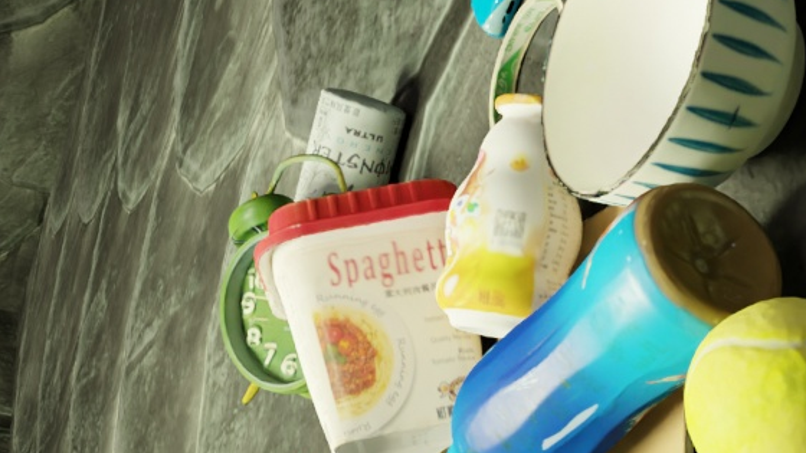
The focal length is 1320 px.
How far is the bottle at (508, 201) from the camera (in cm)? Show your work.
Opposite edges: (530, 94), (497, 339)
Real span ≈ 11.3 cm
Apparent span = sqrt((530 - 497)^2 + (339 - 94)^2) = 247 px
Depth = focal length * real span / apparent span = 1320 * 11.3 / 247 = 60.4 cm
